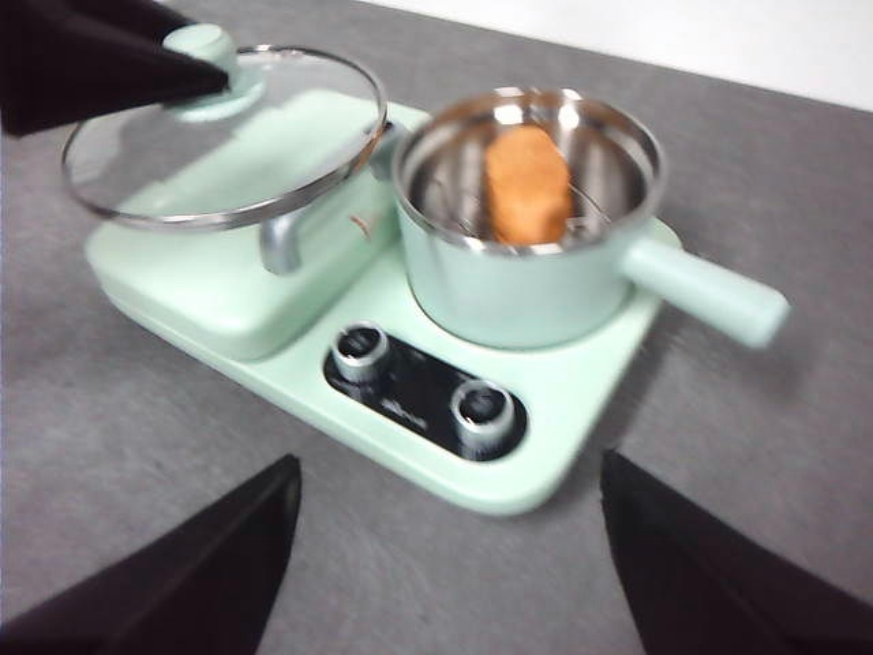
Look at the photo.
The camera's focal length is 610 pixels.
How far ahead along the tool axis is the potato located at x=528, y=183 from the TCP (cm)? 25.8 cm.
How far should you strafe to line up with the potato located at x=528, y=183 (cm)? Right: 4.7 cm.
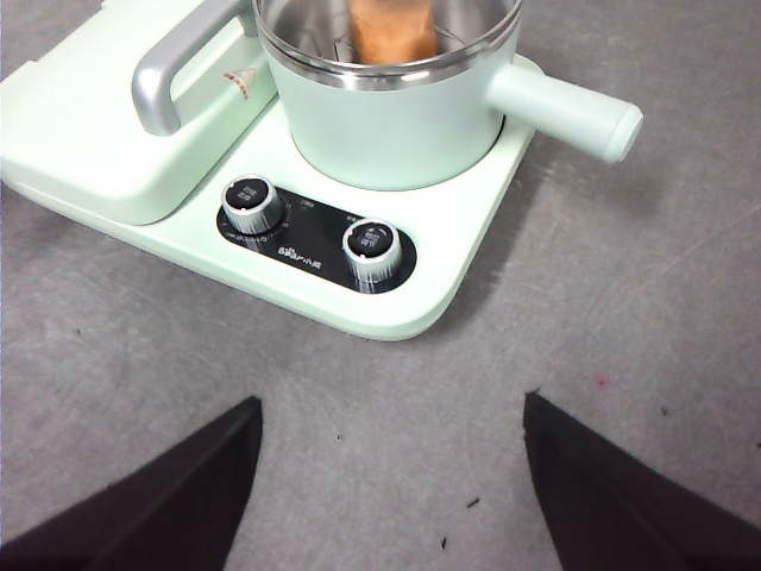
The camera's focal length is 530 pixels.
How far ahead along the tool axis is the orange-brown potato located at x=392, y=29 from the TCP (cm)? 24.4 cm.
